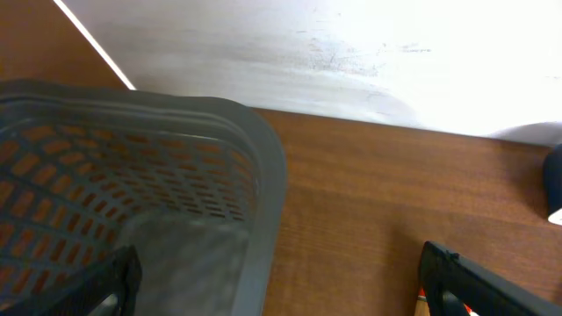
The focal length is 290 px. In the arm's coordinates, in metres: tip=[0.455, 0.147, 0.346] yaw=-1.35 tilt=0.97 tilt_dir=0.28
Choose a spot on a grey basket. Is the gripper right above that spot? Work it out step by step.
Grey basket: at (135, 167)
Going straight down, the gripper lands at: (300, 304)
Gap right in the picture: about -0.183 m
Gap up in the picture: about 0.134 m
Picture right, in the arm's axes = (cos(yaw), sin(yaw)) = (cos(-1.35), sin(-1.35)) = (0.219, -0.976)
Picture up, in the arm's axes = (-sin(yaw), cos(yaw)) = (0.976, 0.219)
Move = gap right * picture right + gap up * picture up = -0.183 * (0.219, -0.976) + 0.134 * (0.976, 0.219) = (0.091, 0.208) m
Goal = tip + move = (0.455, 0.147) + (0.091, 0.208) = (0.546, 0.355) m
Distance to move = sqrt(0.091^2 + 0.208^2) = 0.227 m
Lined up (within 0.02 m)? 0.227 >= 0.02, so no
